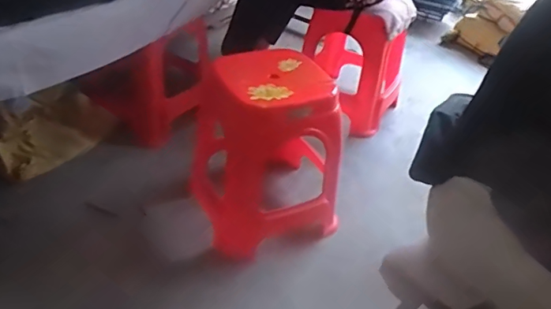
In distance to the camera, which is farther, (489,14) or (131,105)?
(489,14)

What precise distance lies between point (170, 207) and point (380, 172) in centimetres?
84.5

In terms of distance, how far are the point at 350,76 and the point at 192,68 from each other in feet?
2.226

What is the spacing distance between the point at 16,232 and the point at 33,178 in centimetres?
17.3

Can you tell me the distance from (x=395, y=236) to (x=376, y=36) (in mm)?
676

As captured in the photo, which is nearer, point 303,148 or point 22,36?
point 22,36

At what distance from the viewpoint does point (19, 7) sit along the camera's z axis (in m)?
1.082

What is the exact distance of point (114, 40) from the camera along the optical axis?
4.125 feet

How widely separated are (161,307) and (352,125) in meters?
1.017

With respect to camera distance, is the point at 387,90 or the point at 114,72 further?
the point at 387,90

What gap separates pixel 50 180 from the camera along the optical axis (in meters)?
1.573

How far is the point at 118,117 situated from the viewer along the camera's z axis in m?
1.639

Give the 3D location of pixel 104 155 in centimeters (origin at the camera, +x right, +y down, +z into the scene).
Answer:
(-57.6, 0.4, 164.0)

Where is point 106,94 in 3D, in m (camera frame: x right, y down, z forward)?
(-0.549, -0.193, 1.578)

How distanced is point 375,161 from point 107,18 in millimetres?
1121

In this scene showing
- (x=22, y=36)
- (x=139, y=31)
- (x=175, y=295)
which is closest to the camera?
(x=22, y=36)

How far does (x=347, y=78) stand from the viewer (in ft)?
6.915

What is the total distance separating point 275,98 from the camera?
1176mm

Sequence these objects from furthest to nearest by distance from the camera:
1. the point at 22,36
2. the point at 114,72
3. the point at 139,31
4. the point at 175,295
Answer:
the point at 114,72 > the point at 139,31 > the point at 175,295 > the point at 22,36

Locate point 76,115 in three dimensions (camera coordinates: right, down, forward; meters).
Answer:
(-0.638, -0.125, 1.558)

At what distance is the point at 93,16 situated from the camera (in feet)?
3.800

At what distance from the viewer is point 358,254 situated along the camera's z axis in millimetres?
1396

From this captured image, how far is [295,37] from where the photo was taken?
2.299 meters
